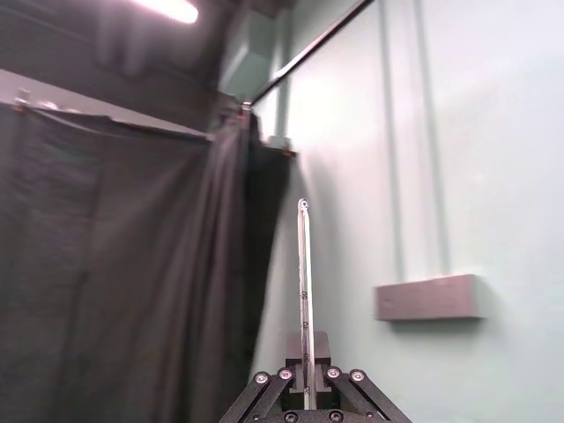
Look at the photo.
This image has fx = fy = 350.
Width across the grey wall-mounted block near 449,297, please. A rough figure will do.
9 centimeters.

How far does the grey wall-mounted block near 449,297 lie from the point of view of this shot? A rough figure will do.
72 centimeters.

